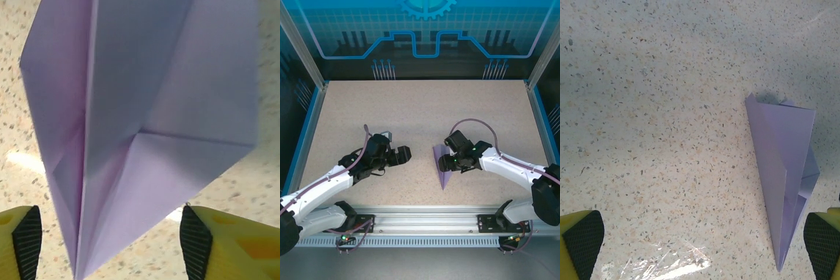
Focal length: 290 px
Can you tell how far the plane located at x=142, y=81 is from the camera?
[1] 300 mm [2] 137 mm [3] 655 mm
2
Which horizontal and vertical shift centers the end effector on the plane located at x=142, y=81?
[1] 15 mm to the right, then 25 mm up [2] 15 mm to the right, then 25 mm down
1
